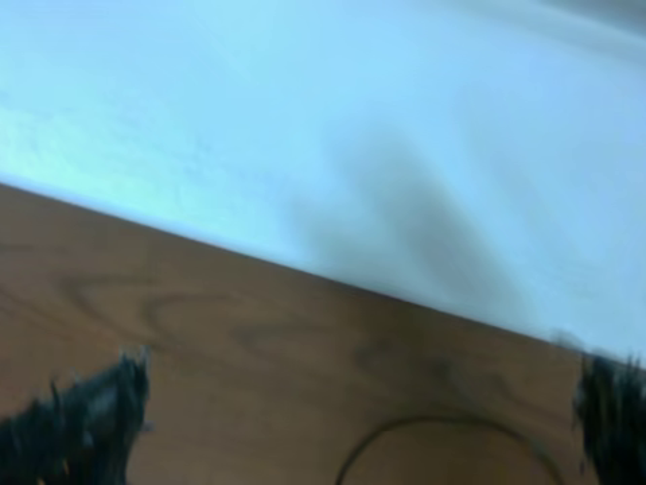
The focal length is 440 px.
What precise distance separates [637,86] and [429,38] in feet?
0.502

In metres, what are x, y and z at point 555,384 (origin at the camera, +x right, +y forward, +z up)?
(0.289, 0.523, -0.177)

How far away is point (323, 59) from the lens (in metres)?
0.341

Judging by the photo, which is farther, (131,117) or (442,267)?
(442,267)

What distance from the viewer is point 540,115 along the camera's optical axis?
33.0 cm

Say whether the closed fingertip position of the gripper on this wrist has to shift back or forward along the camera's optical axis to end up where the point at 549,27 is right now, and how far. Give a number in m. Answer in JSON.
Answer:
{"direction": "forward", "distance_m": 0.189}

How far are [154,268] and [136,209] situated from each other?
0.077m

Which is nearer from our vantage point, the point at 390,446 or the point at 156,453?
the point at 156,453

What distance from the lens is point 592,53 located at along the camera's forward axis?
0.288 m

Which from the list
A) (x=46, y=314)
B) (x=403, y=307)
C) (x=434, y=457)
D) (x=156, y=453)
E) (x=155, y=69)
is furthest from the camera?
(x=403, y=307)

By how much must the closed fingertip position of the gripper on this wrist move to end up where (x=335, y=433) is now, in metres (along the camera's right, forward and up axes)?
(0.008, 0.358, -0.163)

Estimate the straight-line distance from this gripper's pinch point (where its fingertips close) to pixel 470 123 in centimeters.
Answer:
31.1

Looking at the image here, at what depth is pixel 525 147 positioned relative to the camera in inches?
13.96

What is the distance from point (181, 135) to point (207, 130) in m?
0.032

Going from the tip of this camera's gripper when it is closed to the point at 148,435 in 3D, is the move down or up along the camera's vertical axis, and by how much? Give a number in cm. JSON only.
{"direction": "down", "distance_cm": 15.0}

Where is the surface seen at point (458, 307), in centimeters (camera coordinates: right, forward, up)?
(17.3, 54.9, -8.3)

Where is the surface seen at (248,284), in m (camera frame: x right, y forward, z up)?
(-0.090, 0.542, -0.052)

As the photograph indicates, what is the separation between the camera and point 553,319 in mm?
522

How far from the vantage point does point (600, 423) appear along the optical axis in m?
0.083

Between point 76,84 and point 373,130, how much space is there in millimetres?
283

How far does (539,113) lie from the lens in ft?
1.081

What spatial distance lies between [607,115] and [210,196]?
0.387 m

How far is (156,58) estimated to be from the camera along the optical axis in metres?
0.378

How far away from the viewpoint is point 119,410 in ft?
0.289

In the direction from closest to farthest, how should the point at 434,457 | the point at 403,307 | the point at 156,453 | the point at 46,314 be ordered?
the point at 156,453, the point at 434,457, the point at 46,314, the point at 403,307

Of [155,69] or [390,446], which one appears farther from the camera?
[390,446]

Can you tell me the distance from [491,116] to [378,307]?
28.5cm
